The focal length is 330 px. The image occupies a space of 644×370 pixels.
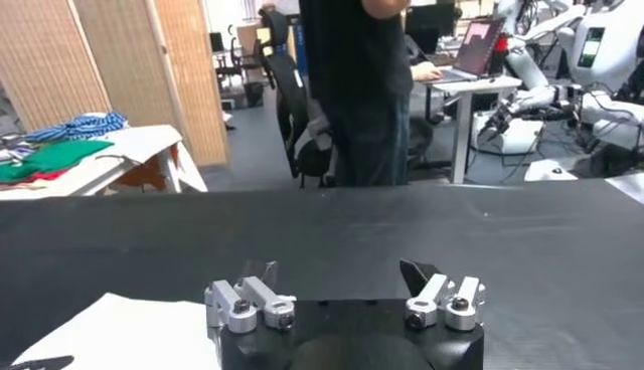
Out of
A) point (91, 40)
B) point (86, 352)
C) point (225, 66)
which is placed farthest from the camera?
point (225, 66)

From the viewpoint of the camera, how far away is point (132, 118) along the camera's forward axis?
88.61 inches

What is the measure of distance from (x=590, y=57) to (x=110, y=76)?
2662 millimetres

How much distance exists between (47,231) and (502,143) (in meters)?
2.744

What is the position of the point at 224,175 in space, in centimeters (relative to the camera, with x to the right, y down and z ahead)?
(-83.5, -12.4, 278.7)

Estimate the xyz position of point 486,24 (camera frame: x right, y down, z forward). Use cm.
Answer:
(74.9, -76.3, 151.2)

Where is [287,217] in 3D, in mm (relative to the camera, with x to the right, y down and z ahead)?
(-64, 48, 580)

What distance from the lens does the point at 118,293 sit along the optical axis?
0.449 meters

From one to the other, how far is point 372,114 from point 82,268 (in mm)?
773

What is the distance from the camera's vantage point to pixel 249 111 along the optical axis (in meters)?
4.785

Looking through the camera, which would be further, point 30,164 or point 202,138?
point 202,138

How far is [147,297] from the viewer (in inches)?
17.20

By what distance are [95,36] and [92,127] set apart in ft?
4.253

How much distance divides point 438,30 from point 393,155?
264.6 cm

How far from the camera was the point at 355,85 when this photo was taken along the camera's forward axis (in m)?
0.936

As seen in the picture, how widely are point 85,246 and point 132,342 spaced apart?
0.273 metres

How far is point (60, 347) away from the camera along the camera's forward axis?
37.5 cm

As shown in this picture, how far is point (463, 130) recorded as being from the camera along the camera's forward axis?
1587 mm

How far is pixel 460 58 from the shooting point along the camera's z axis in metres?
1.674

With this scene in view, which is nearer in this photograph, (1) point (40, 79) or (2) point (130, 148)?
(2) point (130, 148)

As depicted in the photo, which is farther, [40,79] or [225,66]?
[225,66]

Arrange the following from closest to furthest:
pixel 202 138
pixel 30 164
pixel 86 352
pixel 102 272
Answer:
pixel 86 352 < pixel 102 272 < pixel 30 164 < pixel 202 138

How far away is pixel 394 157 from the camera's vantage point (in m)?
1.034
